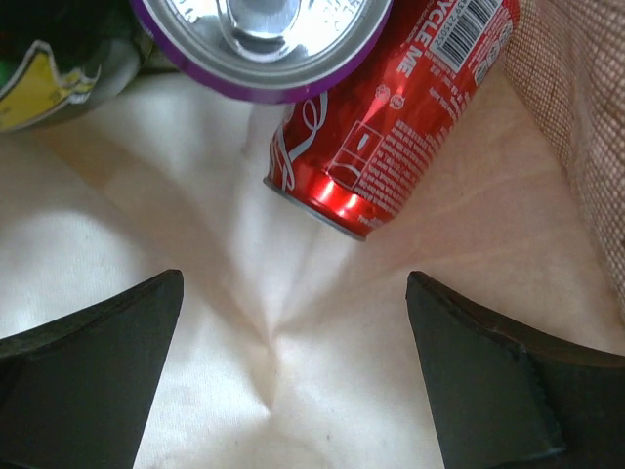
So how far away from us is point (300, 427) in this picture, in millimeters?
158mm
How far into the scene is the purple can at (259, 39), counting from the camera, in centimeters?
8.2cm
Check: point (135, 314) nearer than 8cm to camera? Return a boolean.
false
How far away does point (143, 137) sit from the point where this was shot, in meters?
0.169m
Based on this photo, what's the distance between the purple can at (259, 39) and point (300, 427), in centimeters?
14.5cm
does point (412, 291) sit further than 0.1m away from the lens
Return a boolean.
true
